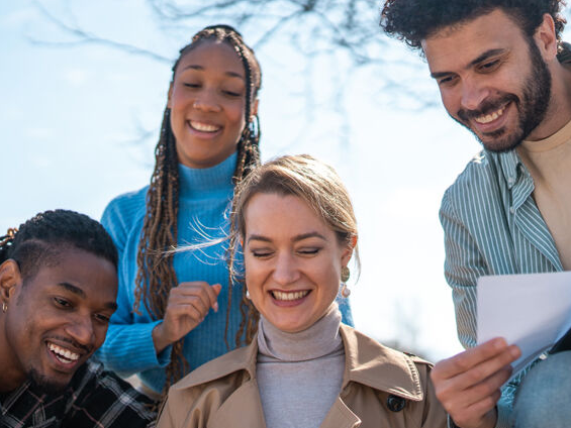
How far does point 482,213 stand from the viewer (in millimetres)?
2578

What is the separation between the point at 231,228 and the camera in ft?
9.76

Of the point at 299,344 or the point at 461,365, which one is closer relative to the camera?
the point at 461,365

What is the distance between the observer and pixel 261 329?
2.68 metres

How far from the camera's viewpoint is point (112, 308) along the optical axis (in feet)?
9.30

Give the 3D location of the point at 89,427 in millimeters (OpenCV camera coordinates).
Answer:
(-665, 727, 2911)

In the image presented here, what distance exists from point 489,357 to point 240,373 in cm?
99

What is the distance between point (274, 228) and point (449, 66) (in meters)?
0.71

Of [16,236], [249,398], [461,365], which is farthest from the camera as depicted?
[16,236]

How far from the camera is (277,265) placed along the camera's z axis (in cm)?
252

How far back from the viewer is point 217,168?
3448mm

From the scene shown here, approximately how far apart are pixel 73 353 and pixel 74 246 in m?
0.36

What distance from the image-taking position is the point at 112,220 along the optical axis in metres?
3.54

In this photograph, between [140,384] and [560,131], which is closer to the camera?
[560,131]

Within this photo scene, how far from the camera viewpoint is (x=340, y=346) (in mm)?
2644

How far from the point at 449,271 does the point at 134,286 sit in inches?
49.7

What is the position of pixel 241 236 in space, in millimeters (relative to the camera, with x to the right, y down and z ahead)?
(-144, 75, 2786)

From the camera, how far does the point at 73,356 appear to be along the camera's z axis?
2.70 meters

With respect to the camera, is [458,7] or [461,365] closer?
[461,365]

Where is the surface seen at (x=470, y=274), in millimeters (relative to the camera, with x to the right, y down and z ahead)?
(571, 186, 2604)

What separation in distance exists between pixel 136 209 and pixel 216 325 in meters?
0.66

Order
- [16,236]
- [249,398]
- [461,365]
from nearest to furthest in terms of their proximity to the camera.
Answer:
[461,365] → [249,398] → [16,236]

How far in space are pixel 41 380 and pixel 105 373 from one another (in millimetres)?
386
